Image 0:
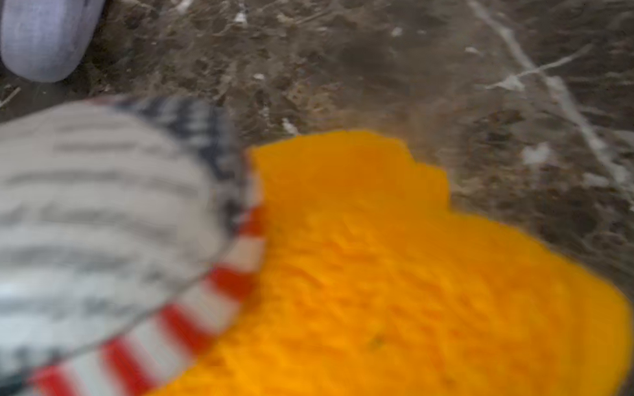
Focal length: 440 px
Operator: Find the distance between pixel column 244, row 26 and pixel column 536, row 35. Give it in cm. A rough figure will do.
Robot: 12
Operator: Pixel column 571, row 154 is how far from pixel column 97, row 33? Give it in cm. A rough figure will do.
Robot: 23
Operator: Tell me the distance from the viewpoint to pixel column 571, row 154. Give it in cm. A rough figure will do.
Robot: 18
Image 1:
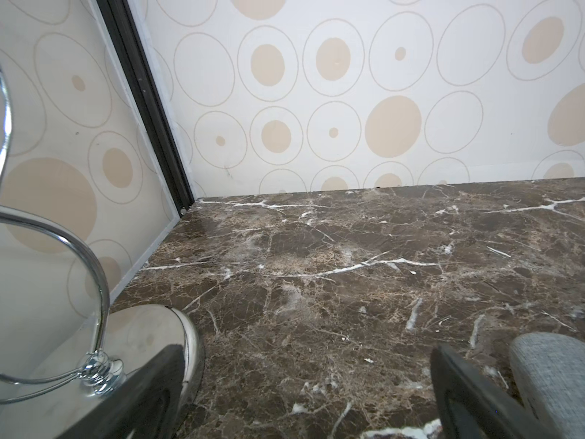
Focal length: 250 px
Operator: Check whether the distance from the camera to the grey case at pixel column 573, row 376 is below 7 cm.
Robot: no
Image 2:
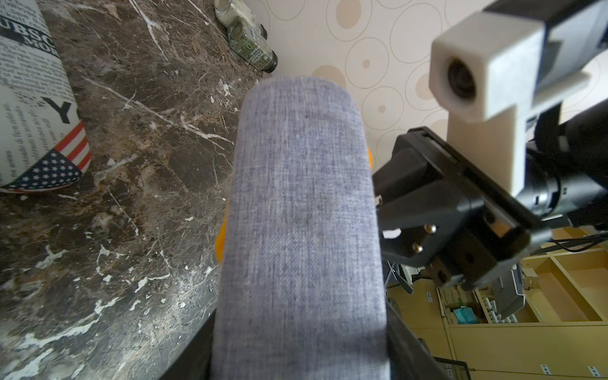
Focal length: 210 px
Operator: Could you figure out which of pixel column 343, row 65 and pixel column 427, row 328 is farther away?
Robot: pixel column 427, row 328
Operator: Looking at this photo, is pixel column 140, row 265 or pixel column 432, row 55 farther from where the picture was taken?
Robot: pixel column 140, row 265
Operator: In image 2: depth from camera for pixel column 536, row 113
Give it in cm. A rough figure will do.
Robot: 9
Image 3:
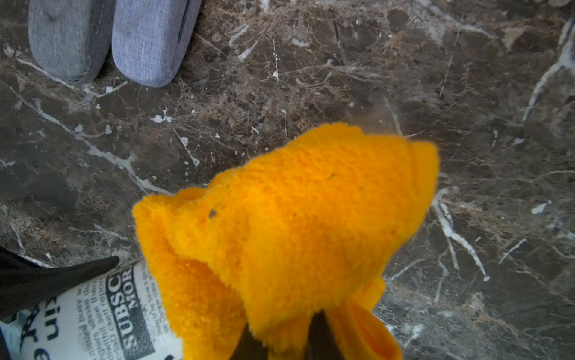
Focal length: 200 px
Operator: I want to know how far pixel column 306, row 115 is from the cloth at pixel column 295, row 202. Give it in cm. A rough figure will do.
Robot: 14
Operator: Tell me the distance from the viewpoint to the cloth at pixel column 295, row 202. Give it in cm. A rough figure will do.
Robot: 6
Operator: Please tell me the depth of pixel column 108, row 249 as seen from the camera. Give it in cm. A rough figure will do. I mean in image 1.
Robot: 38
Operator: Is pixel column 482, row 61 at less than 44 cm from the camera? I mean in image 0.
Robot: yes
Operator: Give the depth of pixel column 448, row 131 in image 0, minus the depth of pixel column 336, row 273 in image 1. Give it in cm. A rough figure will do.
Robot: -11
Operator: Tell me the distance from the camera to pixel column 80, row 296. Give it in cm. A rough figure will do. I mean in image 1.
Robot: 34
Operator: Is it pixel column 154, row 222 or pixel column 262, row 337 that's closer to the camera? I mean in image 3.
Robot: pixel column 262, row 337
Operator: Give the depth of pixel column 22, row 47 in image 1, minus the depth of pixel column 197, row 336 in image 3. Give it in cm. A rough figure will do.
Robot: 21
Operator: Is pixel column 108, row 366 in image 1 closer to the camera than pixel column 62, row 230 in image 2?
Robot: no
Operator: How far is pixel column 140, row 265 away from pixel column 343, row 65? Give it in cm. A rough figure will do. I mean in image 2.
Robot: 56
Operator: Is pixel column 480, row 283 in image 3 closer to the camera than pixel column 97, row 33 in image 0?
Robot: yes
